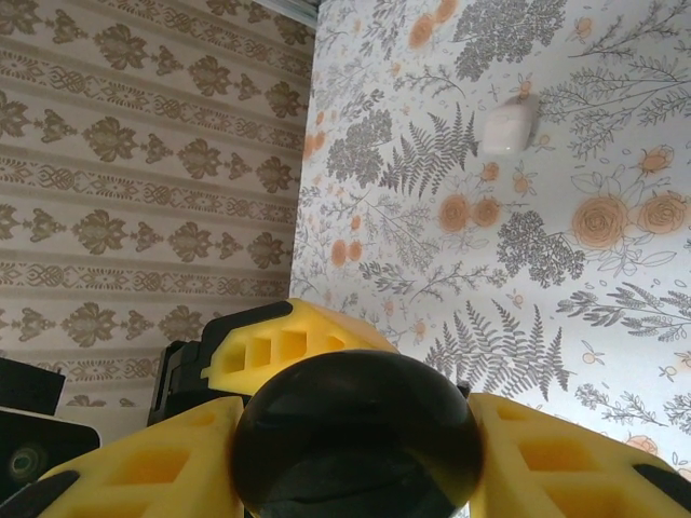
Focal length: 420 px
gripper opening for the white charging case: 4 cm
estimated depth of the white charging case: 37 cm
